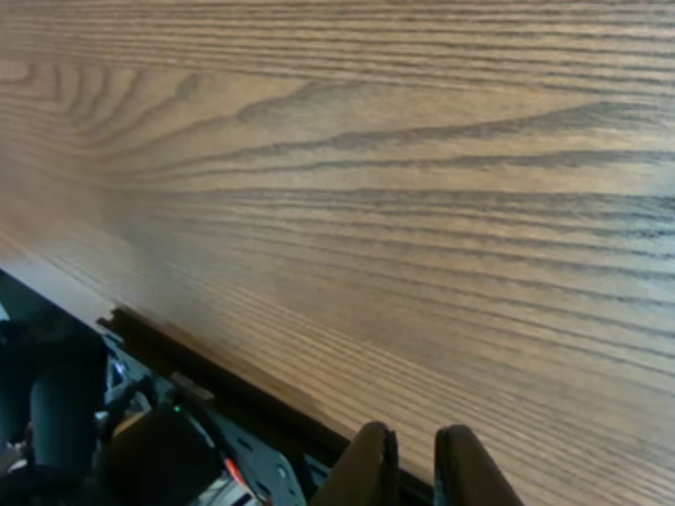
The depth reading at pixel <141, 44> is 283 mm.
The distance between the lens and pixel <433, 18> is 164 mm.
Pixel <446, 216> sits 200 mm from the camera.
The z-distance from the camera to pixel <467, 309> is 216 mm.
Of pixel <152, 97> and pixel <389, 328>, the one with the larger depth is pixel <152, 97>.
